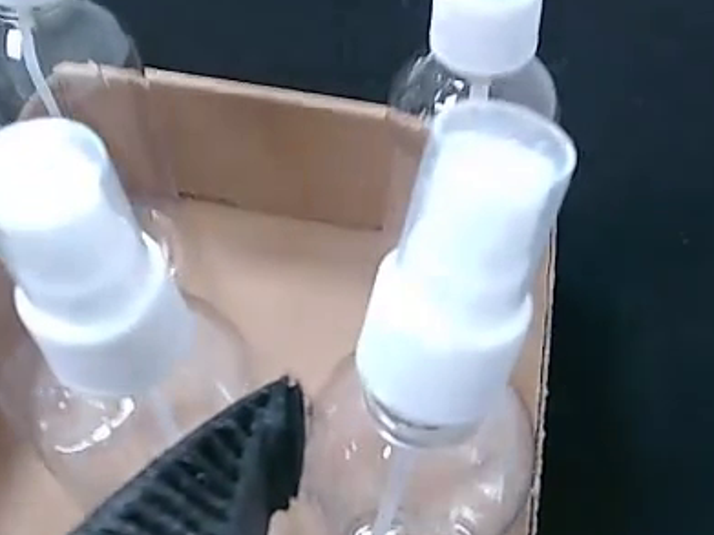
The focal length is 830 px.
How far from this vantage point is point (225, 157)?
0.26 metres

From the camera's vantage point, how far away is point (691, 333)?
0.811 feet

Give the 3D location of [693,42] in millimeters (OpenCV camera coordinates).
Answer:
(127, -85, 310)

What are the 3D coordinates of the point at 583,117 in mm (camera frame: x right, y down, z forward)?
(80, -53, 292)

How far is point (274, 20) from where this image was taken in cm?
31.1

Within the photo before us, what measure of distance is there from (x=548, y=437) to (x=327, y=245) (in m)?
0.09

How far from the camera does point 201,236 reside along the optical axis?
27.1cm

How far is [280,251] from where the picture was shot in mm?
268

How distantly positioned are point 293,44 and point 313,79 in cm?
1.8

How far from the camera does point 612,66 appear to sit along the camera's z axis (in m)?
0.30

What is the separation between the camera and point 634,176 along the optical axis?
10.95 inches

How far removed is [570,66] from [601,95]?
0.057 ft

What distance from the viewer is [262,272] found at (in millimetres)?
263

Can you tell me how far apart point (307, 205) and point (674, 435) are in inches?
5.16

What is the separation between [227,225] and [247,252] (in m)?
0.01

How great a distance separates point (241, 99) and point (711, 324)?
15.6 cm

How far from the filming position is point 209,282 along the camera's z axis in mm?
261

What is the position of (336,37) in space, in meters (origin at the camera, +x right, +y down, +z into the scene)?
(-0.007, -0.086, 0.308)
